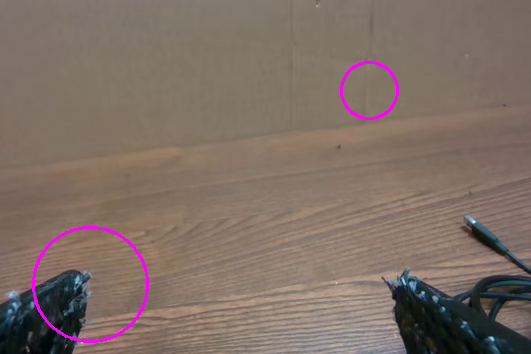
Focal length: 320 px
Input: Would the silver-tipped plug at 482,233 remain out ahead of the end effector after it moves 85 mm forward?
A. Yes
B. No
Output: A.
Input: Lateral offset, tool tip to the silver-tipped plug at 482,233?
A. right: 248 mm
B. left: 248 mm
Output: A.
